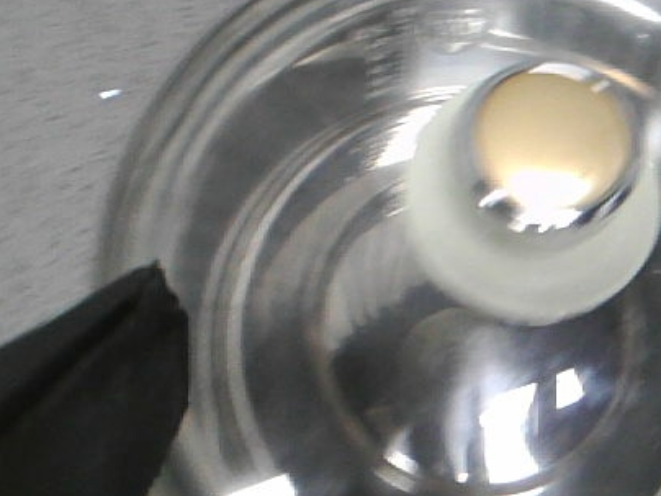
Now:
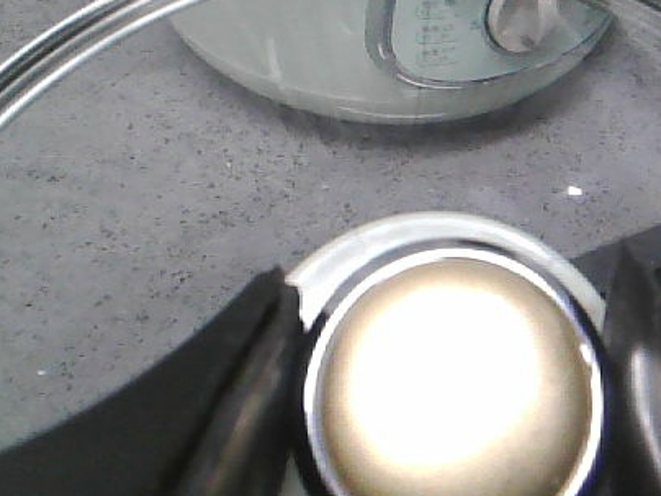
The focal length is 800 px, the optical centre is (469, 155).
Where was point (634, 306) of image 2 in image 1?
on the gripper
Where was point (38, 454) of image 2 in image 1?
on the gripper
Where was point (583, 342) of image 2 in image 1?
moved
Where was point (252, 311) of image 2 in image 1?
on the gripper
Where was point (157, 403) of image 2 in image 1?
on the gripper
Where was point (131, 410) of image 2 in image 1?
on the gripper
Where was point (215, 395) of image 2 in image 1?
on the gripper
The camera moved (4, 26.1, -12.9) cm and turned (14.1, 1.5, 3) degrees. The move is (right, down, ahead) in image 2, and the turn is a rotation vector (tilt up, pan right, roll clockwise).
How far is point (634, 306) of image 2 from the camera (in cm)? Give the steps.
Same point in image 1: it moves with the camera, so can't triangulate
Depth ≈ 11.0 cm
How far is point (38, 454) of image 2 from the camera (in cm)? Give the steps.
Same point in image 1: it moves with the camera, so can't triangulate
Depth ≈ 7.1 cm
